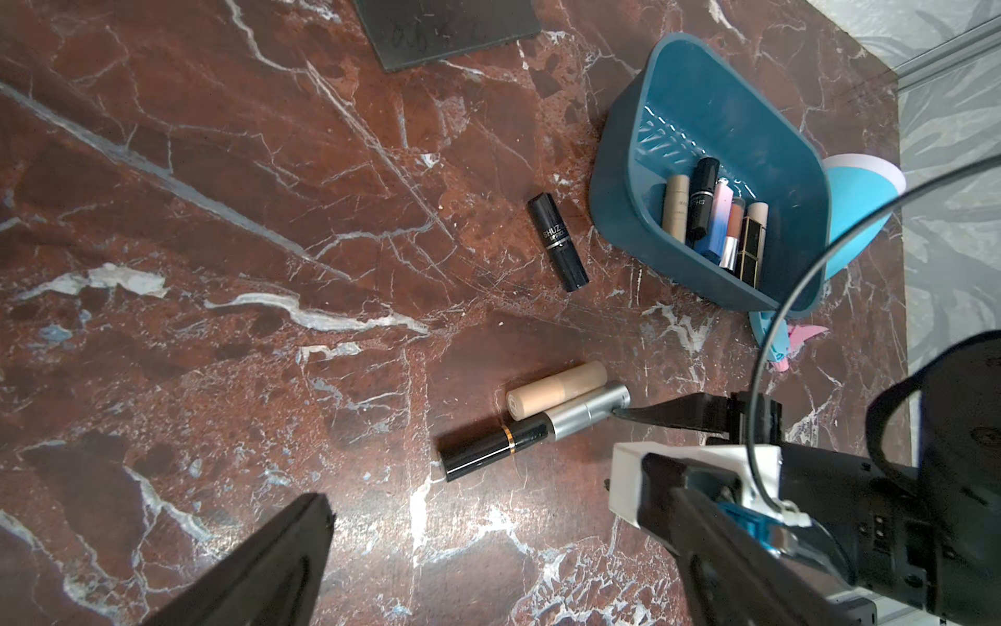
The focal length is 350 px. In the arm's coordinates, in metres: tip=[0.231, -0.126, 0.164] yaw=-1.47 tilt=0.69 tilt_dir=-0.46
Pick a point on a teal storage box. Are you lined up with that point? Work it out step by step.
Teal storage box: pixel (690, 111)
Going straight down, the gripper lands at: (405, 414)
Gap right in the image ≈ 0.254 m
Gap up in the image ≈ 0.251 m
Image right, in the arm's axes = (cos(yaw), sin(yaw)) = (cos(-1.47), sin(-1.47)) = (0.101, -0.995)
Image up, in the arm's axes = (-sin(yaw), cos(yaw)) = (0.995, 0.101)
Move = gap right × image right + gap up × image up = 0.254 × (0.101, -0.995) + 0.251 × (0.995, 0.101) = (0.275, -0.227) m
Goal = tip + move = (0.231, -0.126) + (0.275, -0.227) = (0.506, -0.353) m
Distance to move = √(0.275² + (-0.227)²) = 0.357 m
Lined up (within 0.02 m)? 0.357 ≥ 0.02, so no
